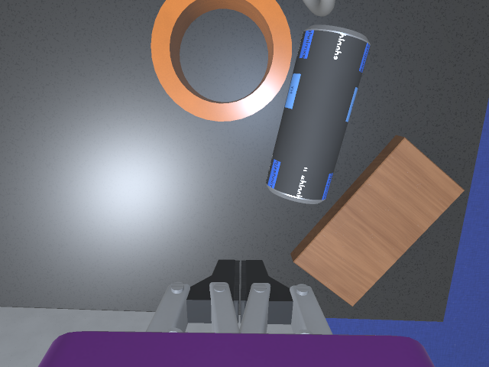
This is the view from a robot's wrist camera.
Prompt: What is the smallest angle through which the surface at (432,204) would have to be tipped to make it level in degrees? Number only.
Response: 0

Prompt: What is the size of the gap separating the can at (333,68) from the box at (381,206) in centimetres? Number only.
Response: 2.2

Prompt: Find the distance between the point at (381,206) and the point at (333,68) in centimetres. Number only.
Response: 13.4

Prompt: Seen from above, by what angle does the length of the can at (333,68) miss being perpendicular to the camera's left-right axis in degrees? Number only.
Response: 17

